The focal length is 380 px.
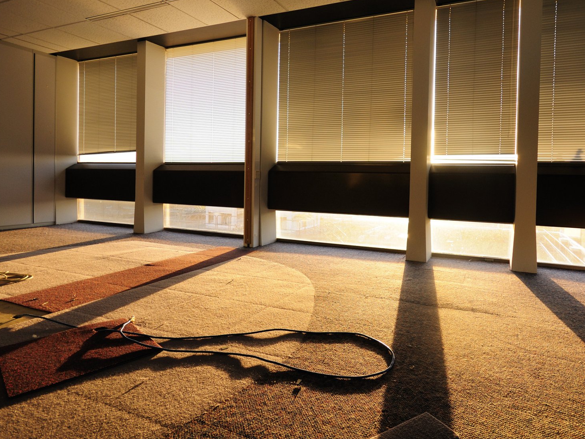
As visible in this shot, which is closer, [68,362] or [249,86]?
[68,362]

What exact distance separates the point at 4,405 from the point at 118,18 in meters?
5.21

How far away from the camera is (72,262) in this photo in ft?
14.3

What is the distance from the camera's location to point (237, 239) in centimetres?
631

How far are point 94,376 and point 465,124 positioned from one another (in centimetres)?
452

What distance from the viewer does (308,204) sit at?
5.49m

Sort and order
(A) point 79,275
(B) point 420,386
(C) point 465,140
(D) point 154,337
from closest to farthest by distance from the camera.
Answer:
(B) point 420,386, (D) point 154,337, (A) point 79,275, (C) point 465,140

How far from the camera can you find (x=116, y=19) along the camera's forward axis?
5385mm

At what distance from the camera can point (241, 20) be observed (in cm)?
541

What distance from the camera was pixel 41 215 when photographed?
24.4 feet

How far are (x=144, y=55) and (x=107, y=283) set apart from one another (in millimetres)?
4560

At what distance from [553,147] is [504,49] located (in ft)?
4.23

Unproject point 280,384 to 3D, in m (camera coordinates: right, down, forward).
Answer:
(-0.05, 0.76, 1.79)

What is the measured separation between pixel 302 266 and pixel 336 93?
8.46 ft

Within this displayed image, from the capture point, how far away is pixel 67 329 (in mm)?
2450

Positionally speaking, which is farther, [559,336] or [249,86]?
[249,86]

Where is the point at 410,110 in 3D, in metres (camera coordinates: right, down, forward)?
(1.53, -1.42, 4.88)

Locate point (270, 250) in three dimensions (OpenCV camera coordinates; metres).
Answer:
(-0.30, 0.42, 5.36)

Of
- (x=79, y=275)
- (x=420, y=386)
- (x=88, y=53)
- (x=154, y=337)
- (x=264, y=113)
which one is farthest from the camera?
(x=88, y=53)

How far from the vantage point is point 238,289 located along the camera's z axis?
3.35 m

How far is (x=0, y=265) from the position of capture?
417 centimetres

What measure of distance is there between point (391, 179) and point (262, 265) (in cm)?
200

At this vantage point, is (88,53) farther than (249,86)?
Yes
